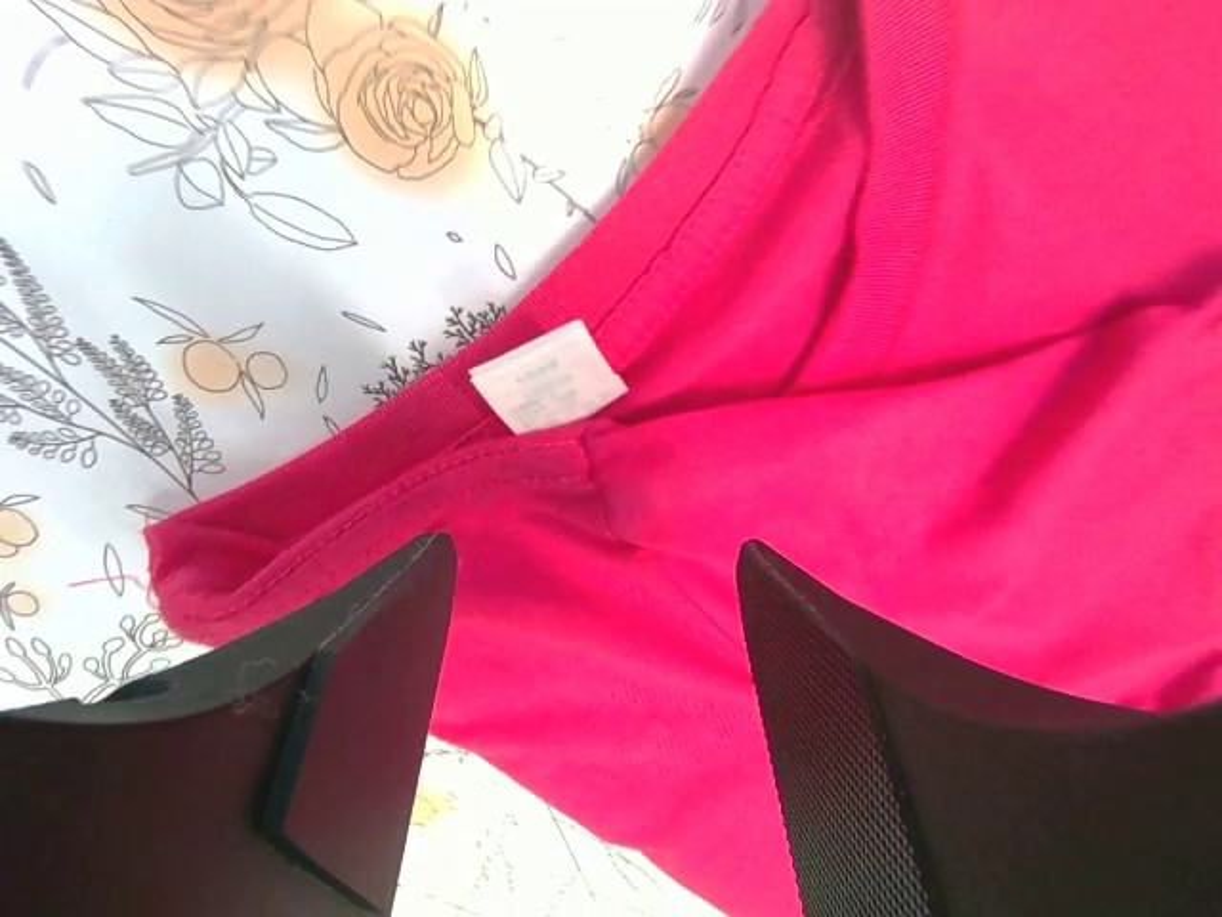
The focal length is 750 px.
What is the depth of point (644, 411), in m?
0.172
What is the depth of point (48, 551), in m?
0.168
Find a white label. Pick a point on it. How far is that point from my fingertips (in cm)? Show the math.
Where the fingertips would meet: pixel (589, 556), depth ~ 14.9 cm
White label: pixel (548, 379), depth ~ 16.2 cm
Forward = object depth - fingertip depth = 16.2 - 14.9 = 1.3 cm
Right of the fingertips ~ -0.9 cm
Down from the fingertips ~ -3.7 cm
Distance = sqrt(forward**2 + right**2 + down**2) = sqrt(1.3**2 + (-0.9)**2 + (-3.7)**2) = 4.0 cm
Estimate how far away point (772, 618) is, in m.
0.115
